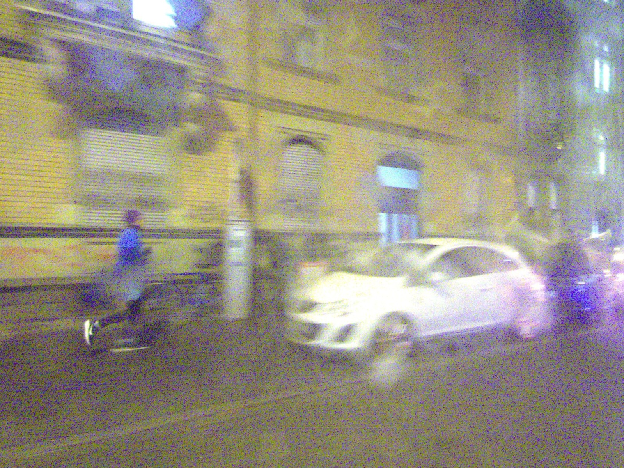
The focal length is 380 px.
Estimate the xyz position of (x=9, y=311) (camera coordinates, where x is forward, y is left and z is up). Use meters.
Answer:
(5.95, 4.47, -1.11)

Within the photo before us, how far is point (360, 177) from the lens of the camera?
9092 mm

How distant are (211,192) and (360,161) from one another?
3.63m

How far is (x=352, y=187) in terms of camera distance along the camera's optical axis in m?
9.01

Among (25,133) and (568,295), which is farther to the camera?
(568,295)

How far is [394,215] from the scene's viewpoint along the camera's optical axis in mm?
9848

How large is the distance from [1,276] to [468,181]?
1077 centimetres

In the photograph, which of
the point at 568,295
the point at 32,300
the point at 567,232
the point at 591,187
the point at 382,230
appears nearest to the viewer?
the point at 32,300

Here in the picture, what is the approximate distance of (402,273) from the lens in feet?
15.2

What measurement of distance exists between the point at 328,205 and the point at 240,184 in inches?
82.6

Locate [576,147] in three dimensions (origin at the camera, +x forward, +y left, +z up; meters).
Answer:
(13.21, -9.44, 2.97)

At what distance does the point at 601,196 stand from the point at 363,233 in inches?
461

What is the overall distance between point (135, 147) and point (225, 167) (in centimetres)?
156

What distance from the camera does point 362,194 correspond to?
29.9 feet

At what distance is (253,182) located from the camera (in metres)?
7.82

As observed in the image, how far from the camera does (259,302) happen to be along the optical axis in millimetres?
7850

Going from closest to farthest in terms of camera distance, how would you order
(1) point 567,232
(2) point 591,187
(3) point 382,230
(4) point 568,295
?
(4) point 568,295
(3) point 382,230
(1) point 567,232
(2) point 591,187

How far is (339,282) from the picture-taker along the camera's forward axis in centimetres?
475

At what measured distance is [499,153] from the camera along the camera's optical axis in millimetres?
11545

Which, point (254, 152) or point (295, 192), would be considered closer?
point (254, 152)

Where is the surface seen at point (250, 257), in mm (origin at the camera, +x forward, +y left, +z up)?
(7687, 1206, -447)

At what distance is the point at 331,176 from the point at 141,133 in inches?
153

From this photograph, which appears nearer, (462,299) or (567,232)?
(462,299)
